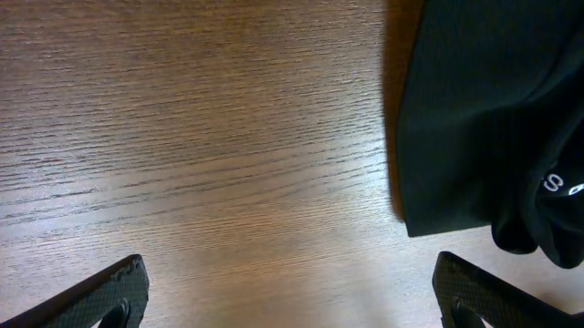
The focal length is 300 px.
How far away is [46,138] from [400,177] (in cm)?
16.9

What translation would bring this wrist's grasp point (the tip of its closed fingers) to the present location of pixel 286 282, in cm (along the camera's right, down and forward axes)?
(-0.4, 5.4, 12.5)

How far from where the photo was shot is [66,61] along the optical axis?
0.107m

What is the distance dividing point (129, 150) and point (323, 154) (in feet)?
0.303

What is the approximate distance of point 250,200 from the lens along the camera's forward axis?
16.5 centimetres

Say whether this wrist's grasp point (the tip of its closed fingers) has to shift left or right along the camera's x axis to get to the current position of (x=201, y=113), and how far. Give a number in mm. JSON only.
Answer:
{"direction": "left", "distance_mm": 39}

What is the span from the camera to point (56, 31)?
0.330 feet

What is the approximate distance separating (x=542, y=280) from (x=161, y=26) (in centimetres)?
42.0

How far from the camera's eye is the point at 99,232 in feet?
0.513

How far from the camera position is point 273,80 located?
12.7 centimetres

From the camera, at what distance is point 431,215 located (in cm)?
18.7

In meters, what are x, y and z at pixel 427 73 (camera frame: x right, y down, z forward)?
(0.060, -0.040, 0.130)

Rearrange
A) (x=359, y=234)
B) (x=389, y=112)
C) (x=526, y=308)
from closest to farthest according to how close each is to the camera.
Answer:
(x=526, y=308) → (x=389, y=112) → (x=359, y=234)

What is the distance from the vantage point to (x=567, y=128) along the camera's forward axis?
0.448ft

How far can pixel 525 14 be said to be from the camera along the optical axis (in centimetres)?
12.0

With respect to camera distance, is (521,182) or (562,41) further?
(521,182)

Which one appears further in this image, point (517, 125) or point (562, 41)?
point (517, 125)

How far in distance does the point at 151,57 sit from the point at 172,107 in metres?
0.021

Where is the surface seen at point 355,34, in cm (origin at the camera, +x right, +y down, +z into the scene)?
(2.6, -5.4, 12.2)

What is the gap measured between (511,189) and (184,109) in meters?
0.175

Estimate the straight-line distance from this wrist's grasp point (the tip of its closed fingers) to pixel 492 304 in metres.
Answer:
0.055

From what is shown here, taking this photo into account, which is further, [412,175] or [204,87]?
[412,175]

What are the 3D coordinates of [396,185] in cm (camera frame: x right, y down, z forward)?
(6.4, 1.3, 18.1)

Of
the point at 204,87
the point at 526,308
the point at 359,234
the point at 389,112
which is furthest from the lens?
the point at 359,234

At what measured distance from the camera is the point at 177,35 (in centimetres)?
10.9

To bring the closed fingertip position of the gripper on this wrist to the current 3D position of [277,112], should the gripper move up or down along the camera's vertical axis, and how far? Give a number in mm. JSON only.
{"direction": "up", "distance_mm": 58}

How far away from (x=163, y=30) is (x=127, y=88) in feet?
0.092
